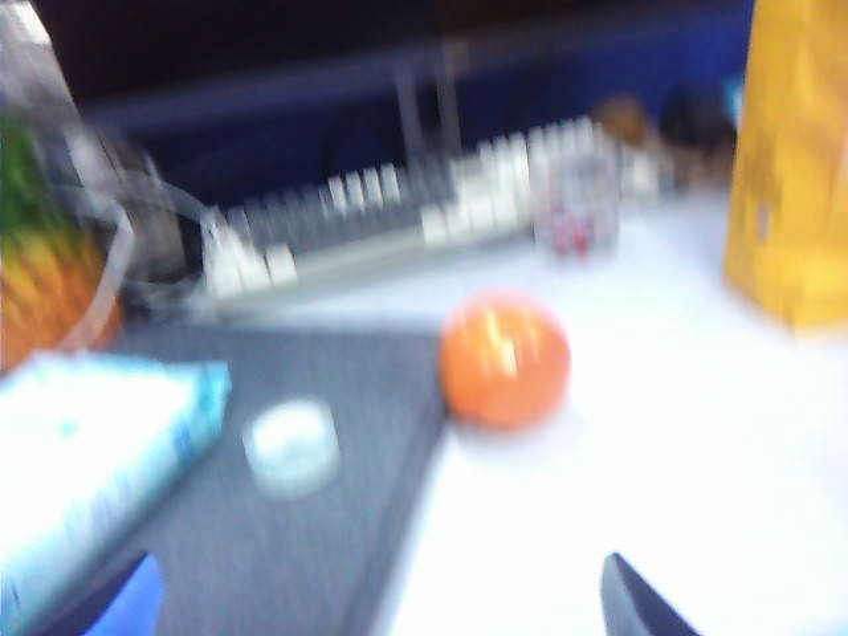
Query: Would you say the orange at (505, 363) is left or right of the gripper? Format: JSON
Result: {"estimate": "right"}
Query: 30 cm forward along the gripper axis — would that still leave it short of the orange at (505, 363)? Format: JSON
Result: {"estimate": false}
